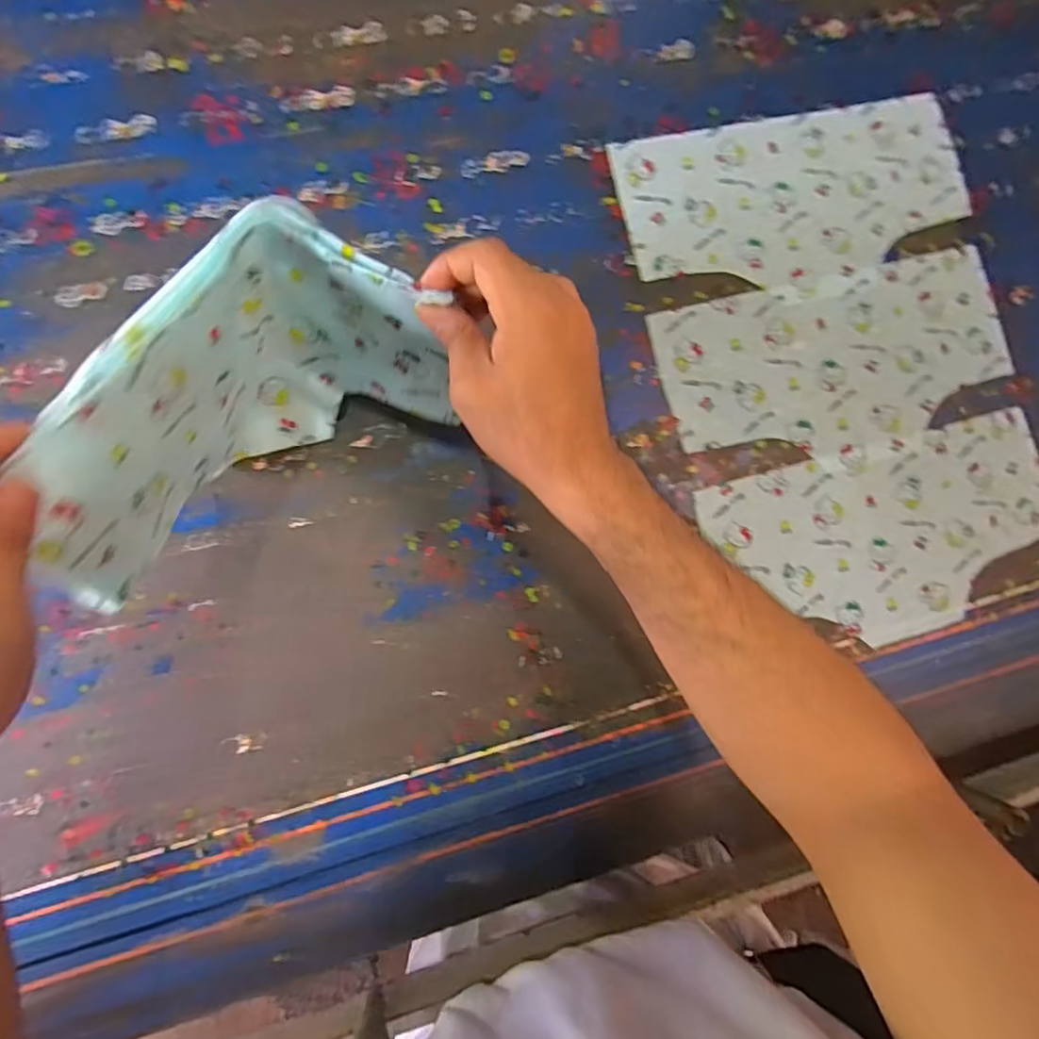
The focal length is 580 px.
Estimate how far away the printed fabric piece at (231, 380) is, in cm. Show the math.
Endpoints: (37, 522), (448, 294)
Real size ≈ 28.2 cm
Apparent size = √((448 - 37)² + (522 - 294)²) = 470 px
Depth = focal length × real size / apparent size = 580 × 28.2 / 470 = 34.8 cm
